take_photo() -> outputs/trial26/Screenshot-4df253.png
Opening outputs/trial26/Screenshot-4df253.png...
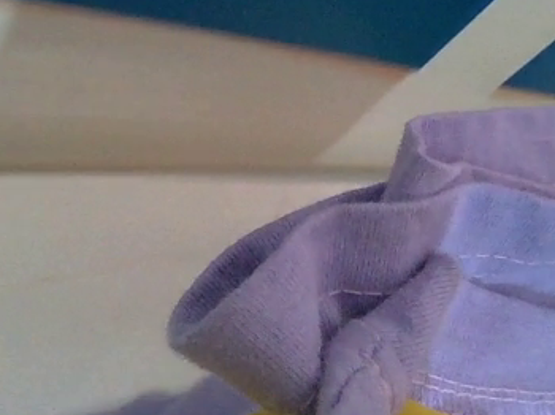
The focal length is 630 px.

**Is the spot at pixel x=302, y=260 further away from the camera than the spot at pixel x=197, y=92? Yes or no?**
No

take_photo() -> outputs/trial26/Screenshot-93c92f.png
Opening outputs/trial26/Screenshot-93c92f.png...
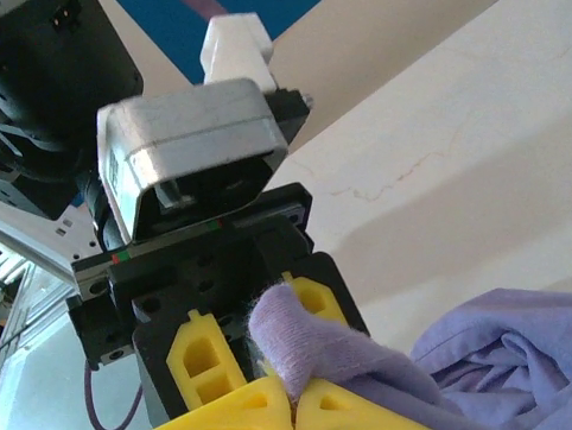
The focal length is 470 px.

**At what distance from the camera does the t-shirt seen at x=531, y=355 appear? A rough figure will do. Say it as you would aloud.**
Twenty-nine centimetres

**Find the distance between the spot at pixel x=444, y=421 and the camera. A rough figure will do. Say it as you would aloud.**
Eleven centimetres

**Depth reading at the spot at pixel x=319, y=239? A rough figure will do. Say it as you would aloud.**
Fifty-four centimetres

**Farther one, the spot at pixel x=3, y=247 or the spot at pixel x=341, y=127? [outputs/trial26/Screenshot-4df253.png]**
The spot at pixel x=341, y=127

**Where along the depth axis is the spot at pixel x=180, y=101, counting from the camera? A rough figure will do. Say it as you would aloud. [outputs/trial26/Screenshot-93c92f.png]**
Eleven centimetres

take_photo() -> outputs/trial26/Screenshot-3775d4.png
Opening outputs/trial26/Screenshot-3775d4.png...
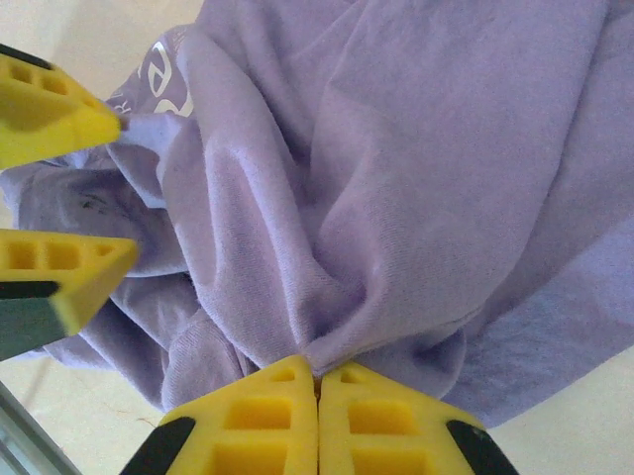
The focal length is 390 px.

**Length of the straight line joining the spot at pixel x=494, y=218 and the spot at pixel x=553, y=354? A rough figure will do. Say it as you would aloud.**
Six centimetres

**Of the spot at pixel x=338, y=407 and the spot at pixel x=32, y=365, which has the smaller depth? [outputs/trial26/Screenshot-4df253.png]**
The spot at pixel x=338, y=407

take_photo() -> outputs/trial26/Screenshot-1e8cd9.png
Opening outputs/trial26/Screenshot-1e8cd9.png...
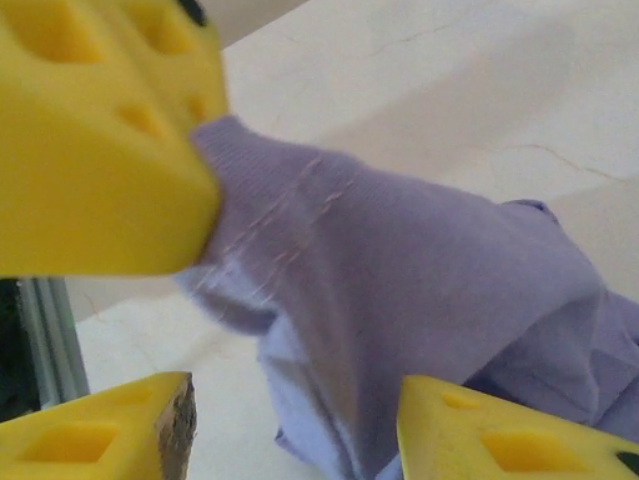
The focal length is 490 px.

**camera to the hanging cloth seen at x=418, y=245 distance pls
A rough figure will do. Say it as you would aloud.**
Nine centimetres

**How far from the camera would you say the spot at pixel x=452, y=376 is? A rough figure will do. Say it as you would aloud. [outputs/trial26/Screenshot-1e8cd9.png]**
Ten centimetres

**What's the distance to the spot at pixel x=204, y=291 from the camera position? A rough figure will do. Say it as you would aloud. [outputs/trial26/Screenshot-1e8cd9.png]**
Seven centimetres

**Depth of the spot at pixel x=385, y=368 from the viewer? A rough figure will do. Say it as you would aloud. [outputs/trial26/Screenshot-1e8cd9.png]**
Ten centimetres

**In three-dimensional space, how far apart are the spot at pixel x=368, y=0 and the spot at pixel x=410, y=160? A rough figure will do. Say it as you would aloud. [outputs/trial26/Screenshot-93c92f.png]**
Twenty-nine centimetres

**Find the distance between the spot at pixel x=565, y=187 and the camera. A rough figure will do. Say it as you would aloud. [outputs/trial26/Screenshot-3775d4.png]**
Fourteen centimetres

